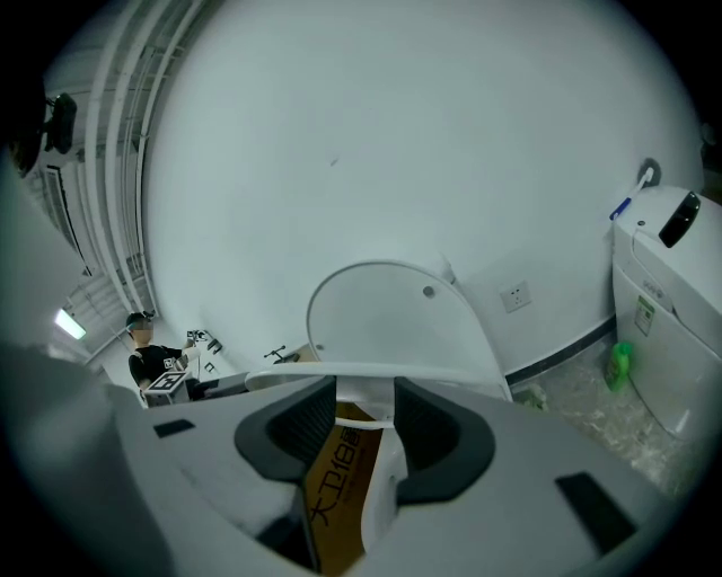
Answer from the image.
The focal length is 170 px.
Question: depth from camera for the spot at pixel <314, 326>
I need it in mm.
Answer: 355 mm.

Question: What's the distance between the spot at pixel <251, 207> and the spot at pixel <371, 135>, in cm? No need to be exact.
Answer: Around 47 cm, point to point.

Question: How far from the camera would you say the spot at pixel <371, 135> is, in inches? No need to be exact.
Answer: Its depth is about 13 in.

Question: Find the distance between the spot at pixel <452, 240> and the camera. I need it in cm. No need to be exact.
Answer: Roughly 40 cm.

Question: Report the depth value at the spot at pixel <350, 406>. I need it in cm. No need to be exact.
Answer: Close to 50 cm.

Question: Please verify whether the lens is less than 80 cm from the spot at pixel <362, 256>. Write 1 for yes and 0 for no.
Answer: 1

